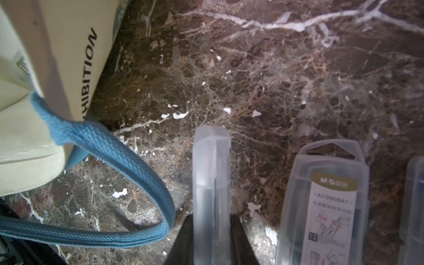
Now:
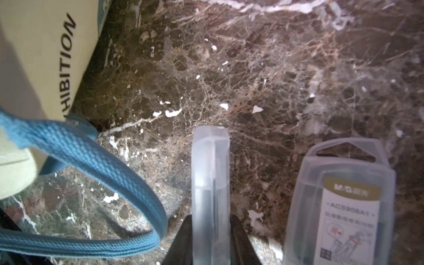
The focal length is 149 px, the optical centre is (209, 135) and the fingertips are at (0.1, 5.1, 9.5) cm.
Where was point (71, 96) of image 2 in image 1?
[89, 99]
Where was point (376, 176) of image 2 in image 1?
[354, 171]
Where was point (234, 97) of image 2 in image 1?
[236, 102]
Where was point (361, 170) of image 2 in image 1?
[342, 166]
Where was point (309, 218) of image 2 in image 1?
[300, 207]
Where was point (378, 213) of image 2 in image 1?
[355, 201]
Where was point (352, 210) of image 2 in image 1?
[334, 199]
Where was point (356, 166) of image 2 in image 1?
[338, 163]
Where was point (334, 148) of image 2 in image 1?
[322, 148]
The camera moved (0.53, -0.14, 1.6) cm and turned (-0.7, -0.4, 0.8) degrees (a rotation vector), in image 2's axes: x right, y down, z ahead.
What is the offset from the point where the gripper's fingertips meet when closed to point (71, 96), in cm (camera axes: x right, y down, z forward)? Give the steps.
In image 1: (89, 99)
Lens distortion: small
Without the rotation = (89, 99) rotated by (0.7, 0.4, -0.8) degrees = (90, 99)
Shift in x = 90 - 71 = 19 px
Pixels from centre = 90 - 209 = -119 px
Depth = (focal length * move right - pixels from centre * move ahead) / shift = (149 * 0.53 - (-119) * 1.6) / 19 = (78.97 - (-190.4)) / 19 = 269.37 / 19 = 14.2 cm
Right of the camera ≈ -13.2 cm
Down from the camera ≈ -3.5 cm
Offset = (right, down, depth) - fingertips = (-13.2, -3.5, 14.2) - (0.1, 5.1, 9.5) = (-13.3, -8.6, 4.7) cm
Between the fingers? no
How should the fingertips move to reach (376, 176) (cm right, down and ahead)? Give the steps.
In image 1: (354, 171)
Lens distortion: small
Without the rotation = (354, 171) rotated by (0.7, 0.4, -0.8) degrees = (356, 167)
Shift in x = 356 - 376 = -20 px
Pixels from centre = 356 - 209 = 147 px
Depth = (focal length * move right - pixels from centre * move ahead) / shift = (149 * 0.53 - 147 * 1.6) / (-20) = (78.97 - 235.2) / (-20) = -156.23 / (-20) = 7.8 cm
Right of the camera ≈ 8.8 cm
Down from the camera ≈ 2.0 cm
Offset = (right, down, depth) - fingertips = (8.8, 2.0, 7.8) - (0.1, 5.1, 9.5) = (8.7, -3.1, -1.7) cm
Between the fingers? no
